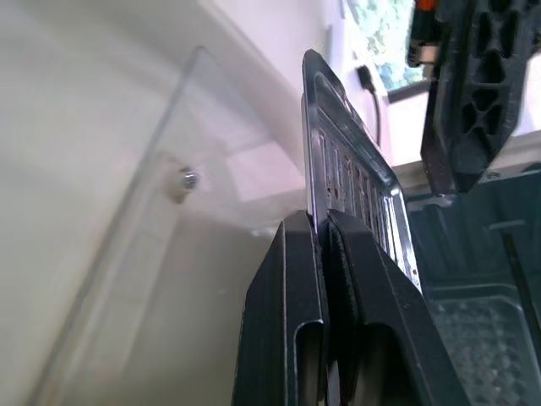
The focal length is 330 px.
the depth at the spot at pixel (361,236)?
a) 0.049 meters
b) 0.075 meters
b
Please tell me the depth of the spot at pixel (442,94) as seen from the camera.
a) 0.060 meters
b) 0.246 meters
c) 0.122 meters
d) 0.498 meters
c
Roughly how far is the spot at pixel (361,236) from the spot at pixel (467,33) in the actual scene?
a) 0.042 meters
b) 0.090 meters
b
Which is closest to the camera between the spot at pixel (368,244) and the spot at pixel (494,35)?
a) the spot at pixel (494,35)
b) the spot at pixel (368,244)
b
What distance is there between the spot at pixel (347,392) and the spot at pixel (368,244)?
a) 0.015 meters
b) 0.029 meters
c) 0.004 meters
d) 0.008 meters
b
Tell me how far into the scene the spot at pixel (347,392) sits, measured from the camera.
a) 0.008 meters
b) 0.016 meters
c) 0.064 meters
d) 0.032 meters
c
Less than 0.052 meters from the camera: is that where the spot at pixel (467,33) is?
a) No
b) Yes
a
